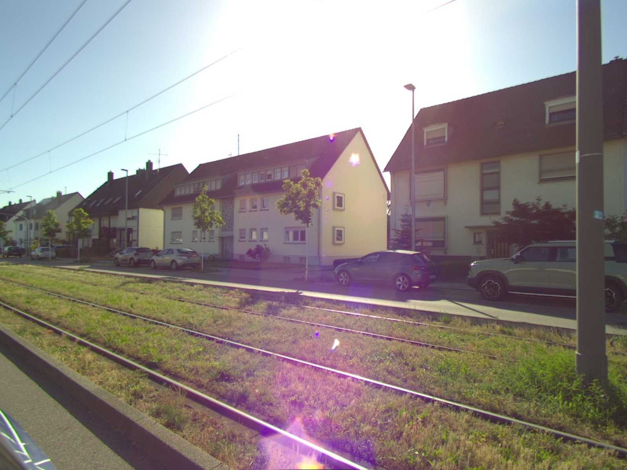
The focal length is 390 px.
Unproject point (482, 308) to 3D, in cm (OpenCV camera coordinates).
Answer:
(467, 195, 1069)

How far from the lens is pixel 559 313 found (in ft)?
32.3

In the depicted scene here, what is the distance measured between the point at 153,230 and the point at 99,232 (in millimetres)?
8794

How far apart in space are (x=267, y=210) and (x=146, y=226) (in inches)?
930

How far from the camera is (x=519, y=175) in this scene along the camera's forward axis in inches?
802

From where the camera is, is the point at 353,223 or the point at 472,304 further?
the point at 353,223

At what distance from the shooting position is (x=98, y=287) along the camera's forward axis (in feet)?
50.4

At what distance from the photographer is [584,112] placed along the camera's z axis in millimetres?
3714

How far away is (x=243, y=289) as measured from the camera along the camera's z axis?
1462 centimetres

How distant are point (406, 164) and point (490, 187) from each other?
531cm

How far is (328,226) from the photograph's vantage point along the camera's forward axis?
30.3m

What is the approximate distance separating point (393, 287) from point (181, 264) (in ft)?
50.0

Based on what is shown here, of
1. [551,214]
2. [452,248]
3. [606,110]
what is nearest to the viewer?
[606,110]

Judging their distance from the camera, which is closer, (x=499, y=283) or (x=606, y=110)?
(x=606, y=110)

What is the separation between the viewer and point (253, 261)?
1370 inches

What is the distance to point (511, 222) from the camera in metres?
17.9

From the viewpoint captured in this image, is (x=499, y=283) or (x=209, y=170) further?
(x=209, y=170)

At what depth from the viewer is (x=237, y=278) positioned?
20611 millimetres

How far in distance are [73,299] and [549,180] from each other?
21047 mm

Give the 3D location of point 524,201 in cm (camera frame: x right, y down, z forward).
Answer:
(1100, -172, 2013)

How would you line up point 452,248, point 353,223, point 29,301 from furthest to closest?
1. point 353,223
2. point 452,248
3. point 29,301

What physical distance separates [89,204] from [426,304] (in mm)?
66121

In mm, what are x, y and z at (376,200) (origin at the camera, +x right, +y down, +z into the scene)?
(5791, -3033, 35611)
